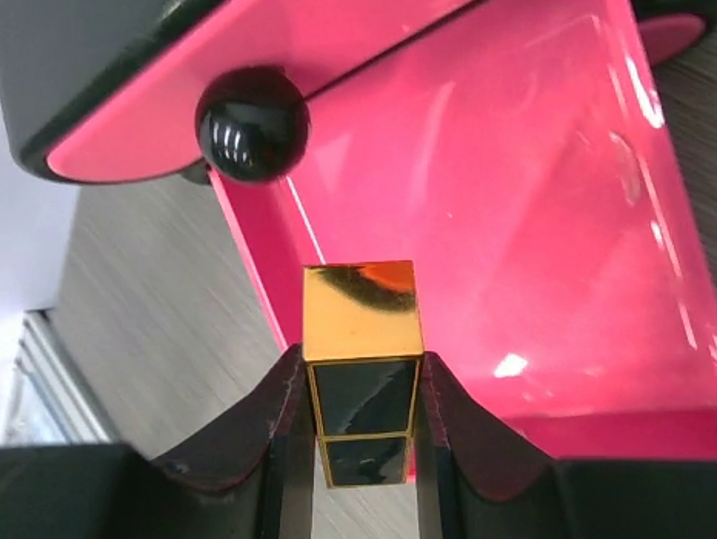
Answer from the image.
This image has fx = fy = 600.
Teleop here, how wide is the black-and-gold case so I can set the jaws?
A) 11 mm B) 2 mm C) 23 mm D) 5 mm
C
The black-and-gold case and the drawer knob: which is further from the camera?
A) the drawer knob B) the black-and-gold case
A
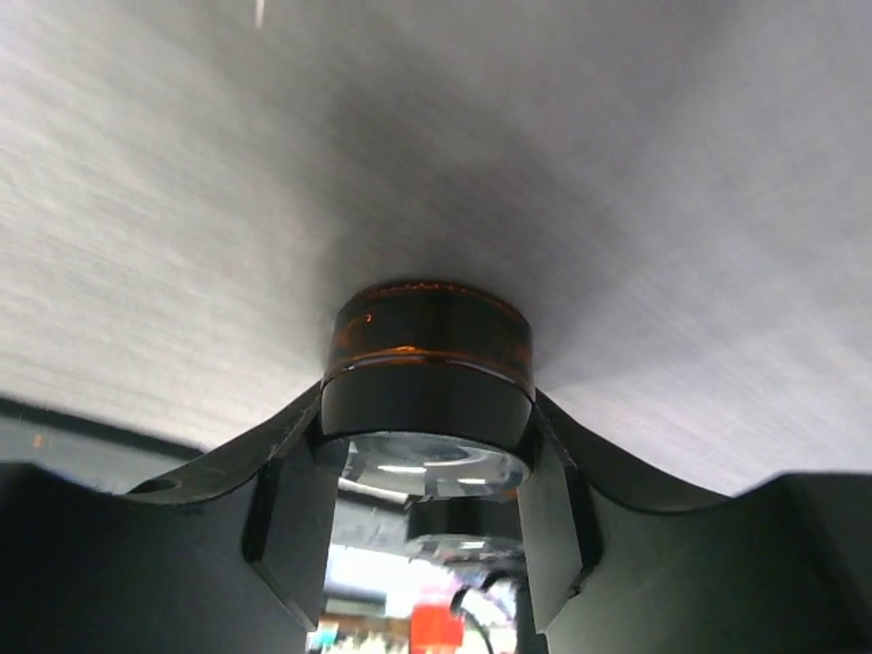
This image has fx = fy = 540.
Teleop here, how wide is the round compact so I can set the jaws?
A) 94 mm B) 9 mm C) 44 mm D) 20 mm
C
